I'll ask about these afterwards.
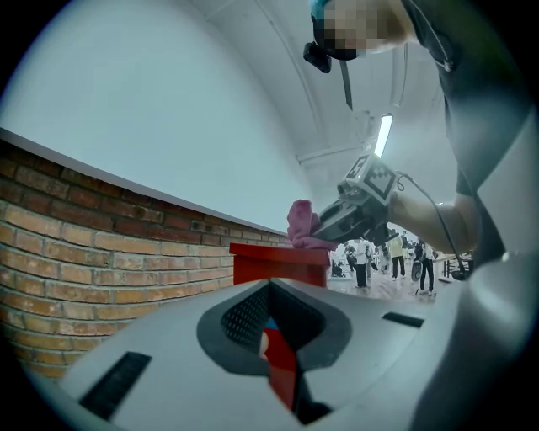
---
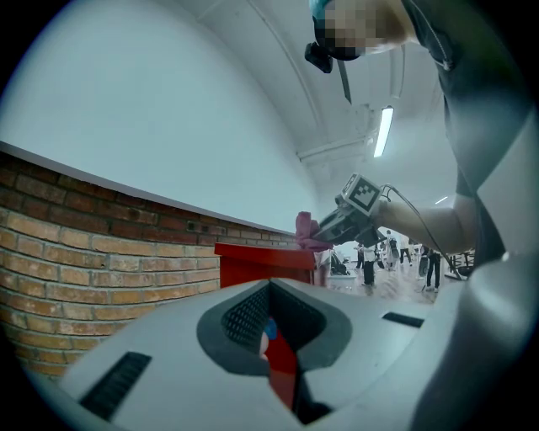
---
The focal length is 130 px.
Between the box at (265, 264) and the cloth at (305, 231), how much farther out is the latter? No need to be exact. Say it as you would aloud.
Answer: One hundred three millimetres
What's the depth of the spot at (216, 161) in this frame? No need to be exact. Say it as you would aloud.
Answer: Five hundred sixty millimetres
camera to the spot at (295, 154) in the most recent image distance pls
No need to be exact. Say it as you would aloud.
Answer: One thousand nine hundred twenty millimetres
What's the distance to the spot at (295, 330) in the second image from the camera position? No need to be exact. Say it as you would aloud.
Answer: Seventy-one millimetres
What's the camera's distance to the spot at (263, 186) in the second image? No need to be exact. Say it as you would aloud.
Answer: Nine hundred thirty-four millimetres
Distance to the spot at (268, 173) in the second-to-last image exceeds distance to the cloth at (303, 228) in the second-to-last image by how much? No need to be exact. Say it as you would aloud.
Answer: Eight hundred fifteen millimetres
